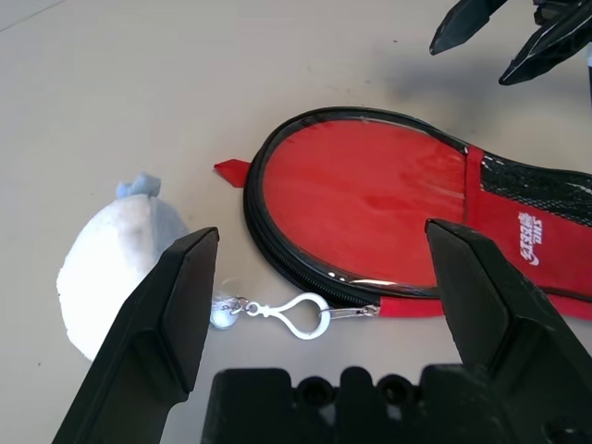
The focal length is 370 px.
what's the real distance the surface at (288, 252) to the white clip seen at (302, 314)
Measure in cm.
~4.0 cm
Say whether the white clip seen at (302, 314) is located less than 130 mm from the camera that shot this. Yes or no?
No
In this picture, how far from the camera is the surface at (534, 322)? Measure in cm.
~7.3 cm
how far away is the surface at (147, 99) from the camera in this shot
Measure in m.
~0.311 m
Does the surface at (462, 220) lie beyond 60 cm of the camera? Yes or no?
No
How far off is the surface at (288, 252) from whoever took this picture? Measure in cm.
~23.3 cm
